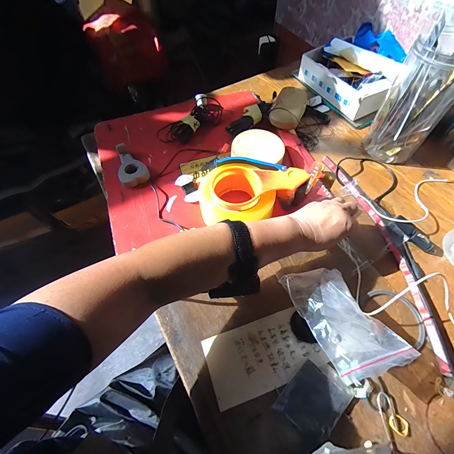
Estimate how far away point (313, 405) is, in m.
0.29
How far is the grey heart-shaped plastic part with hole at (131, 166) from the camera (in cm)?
47.2
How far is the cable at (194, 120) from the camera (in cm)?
53.9
